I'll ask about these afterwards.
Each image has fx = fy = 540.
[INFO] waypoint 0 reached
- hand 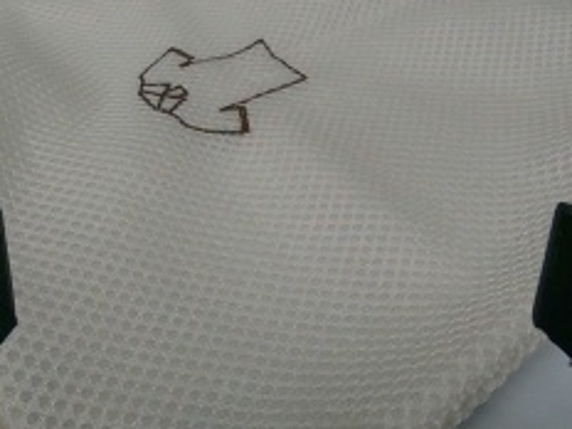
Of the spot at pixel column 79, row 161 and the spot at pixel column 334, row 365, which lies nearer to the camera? spot at pixel column 334, row 365
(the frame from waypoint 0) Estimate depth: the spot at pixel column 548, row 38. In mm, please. 235
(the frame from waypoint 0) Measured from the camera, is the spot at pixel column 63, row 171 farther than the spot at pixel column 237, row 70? No
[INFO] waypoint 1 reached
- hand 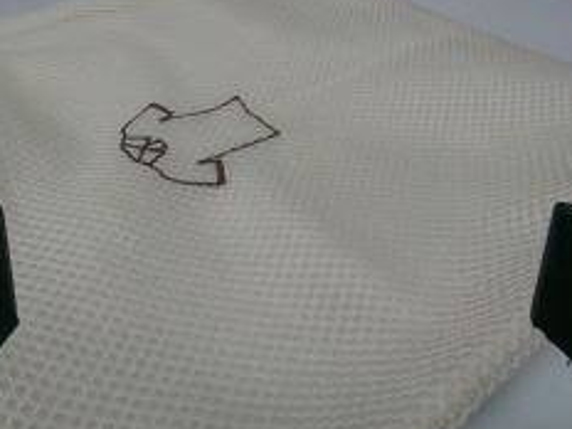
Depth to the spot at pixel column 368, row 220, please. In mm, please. 201
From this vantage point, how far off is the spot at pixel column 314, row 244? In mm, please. 190
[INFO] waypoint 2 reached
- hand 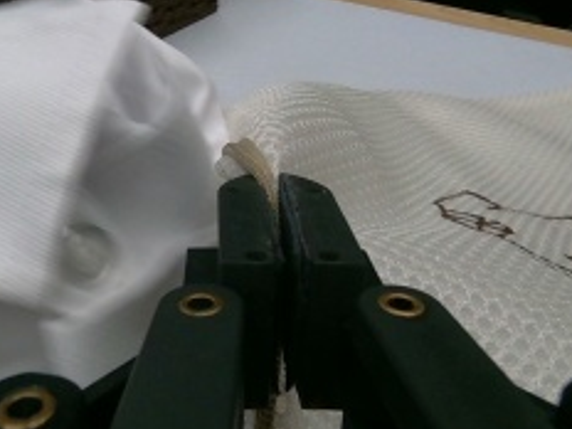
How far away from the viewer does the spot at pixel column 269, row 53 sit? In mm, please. 397
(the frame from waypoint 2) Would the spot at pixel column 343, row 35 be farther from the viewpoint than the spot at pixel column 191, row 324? Yes
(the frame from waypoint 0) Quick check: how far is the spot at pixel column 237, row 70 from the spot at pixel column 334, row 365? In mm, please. 130
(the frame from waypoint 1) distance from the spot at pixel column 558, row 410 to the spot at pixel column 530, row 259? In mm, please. 47
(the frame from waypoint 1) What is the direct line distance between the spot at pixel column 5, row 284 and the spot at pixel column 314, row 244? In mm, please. 119
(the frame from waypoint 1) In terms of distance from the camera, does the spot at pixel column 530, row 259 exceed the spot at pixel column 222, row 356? Yes
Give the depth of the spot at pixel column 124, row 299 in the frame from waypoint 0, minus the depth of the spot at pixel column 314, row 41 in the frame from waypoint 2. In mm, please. -266
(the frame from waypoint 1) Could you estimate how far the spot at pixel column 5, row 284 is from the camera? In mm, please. 84
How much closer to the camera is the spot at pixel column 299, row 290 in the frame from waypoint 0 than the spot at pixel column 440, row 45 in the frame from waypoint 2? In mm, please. 248
